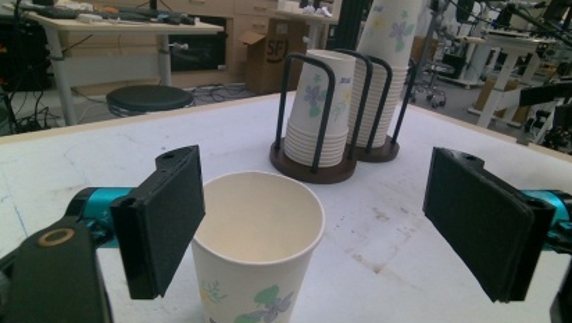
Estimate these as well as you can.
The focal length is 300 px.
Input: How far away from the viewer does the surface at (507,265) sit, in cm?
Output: 6.9 centimetres
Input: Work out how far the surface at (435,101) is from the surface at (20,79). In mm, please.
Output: 3565 millimetres
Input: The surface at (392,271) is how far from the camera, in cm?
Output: 22.9 centimetres
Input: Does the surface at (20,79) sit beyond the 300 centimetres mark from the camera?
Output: no
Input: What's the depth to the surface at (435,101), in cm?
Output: 330.0 centimetres
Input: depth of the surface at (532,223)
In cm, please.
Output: 6.3 centimetres
